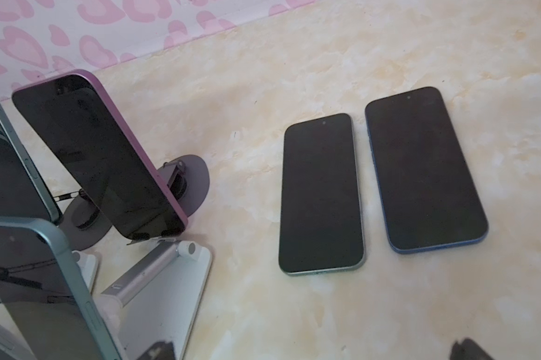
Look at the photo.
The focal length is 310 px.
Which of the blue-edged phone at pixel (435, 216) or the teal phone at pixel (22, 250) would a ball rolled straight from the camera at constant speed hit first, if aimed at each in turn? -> The teal phone.
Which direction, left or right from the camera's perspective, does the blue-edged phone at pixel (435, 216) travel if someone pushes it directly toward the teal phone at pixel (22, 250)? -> Left.
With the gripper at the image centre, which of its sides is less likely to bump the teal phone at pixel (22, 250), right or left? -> Right.
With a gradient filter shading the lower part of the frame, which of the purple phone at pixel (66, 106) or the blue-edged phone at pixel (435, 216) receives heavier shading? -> The blue-edged phone.
